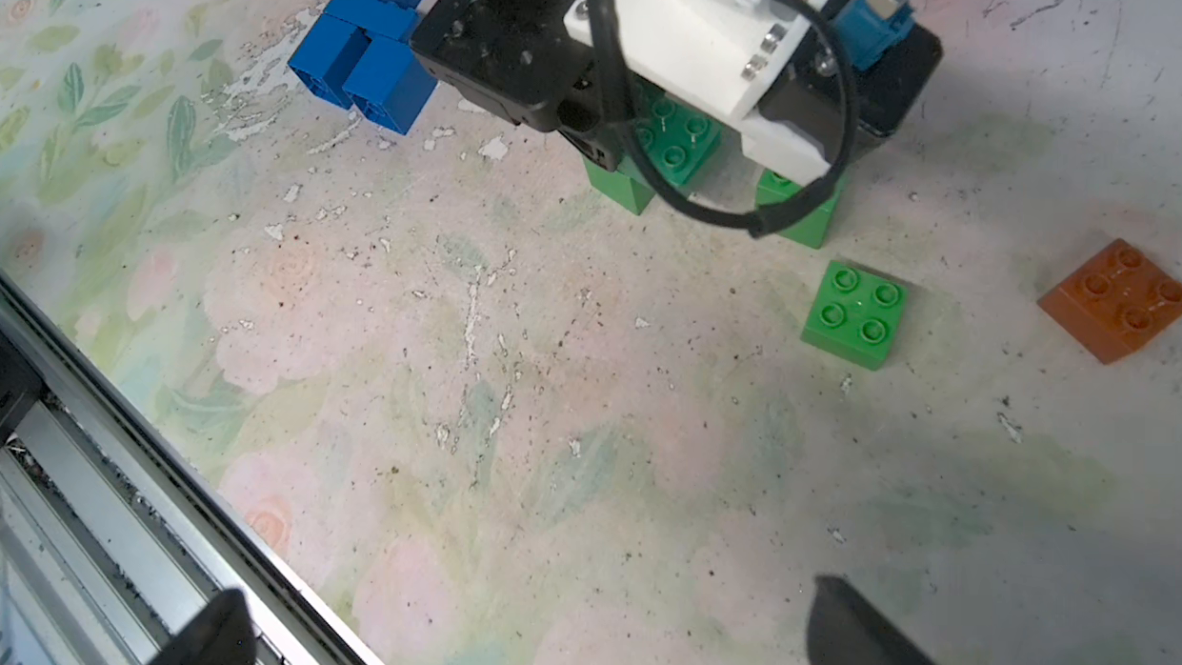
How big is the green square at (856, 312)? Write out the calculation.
Real span: about 3.5 cm
Endpoints: (840, 356), (871, 274)
Apparent span = sqrt((871 - 840)^2 + (356 - 274)^2) = 88 px
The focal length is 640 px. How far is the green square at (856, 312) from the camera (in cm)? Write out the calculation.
Distance = focal length * real span / apparent span = 640 * 3.5 / 88 = 25.5 cm
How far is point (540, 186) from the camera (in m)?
0.348
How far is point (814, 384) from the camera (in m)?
0.275
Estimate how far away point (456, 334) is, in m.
0.330
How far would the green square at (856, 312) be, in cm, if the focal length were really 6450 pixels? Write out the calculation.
Distance = focal length * real span / apparent span = 6450 * 3.5 / 88 = 256.5 cm
